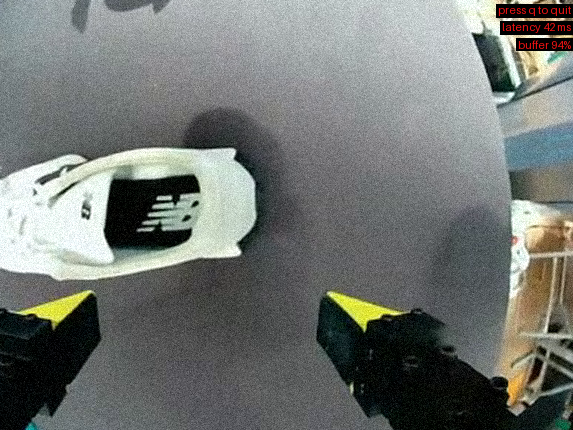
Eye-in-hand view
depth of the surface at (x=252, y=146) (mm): 269
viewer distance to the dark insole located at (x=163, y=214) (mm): 224
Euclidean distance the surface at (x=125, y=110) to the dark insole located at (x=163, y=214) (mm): 116
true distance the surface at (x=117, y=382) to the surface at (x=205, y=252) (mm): 227
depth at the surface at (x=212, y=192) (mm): 159
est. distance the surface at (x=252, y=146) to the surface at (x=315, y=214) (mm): 82
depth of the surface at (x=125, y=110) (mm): 251
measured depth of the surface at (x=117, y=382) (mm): 266
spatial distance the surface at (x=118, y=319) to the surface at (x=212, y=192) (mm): 199
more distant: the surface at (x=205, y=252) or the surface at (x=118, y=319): surface at (x=118, y=319)
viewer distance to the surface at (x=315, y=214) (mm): 279
